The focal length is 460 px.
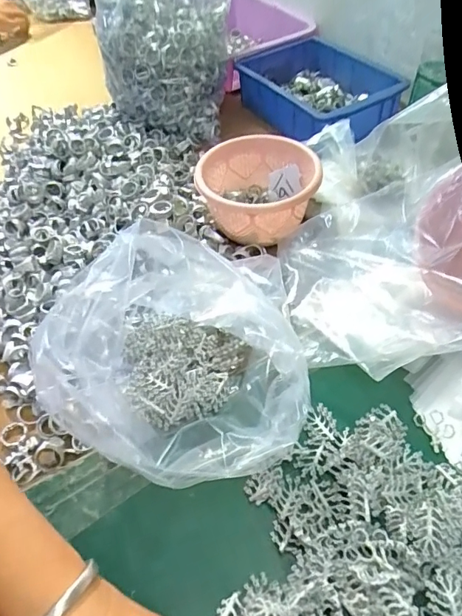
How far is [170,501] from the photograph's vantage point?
14.88 inches

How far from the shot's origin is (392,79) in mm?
685

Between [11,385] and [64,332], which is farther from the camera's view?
[11,385]

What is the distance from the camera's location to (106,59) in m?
0.710

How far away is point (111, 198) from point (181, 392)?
298 mm

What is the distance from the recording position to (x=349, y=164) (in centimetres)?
58.1

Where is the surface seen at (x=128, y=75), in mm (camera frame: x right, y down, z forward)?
(-153, -345, 688)

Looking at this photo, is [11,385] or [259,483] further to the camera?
[11,385]

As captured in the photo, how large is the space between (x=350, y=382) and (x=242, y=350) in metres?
0.109

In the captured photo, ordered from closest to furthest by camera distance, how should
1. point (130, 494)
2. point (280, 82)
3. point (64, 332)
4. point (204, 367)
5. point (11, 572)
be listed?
point (11, 572) < point (64, 332) < point (130, 494) < point (204, 367) < point (280, 82)

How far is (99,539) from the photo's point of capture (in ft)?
1.213

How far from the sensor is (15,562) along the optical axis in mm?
235

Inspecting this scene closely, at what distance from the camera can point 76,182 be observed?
63.4cm

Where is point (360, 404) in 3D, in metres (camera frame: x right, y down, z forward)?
(0.120, 0.089, 0.430)

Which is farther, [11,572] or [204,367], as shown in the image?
[204,367]

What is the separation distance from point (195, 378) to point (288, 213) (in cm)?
22.7

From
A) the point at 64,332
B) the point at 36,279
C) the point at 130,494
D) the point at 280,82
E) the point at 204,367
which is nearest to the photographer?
the point at 64,332

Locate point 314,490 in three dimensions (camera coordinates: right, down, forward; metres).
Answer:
(0.068, 0.148, 0.378)

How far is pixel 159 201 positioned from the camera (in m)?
0.558

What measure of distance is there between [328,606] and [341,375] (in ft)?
0.622

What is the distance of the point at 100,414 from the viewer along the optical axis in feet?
1.022

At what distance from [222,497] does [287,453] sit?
0.065 metres

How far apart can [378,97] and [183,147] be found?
0.292 m
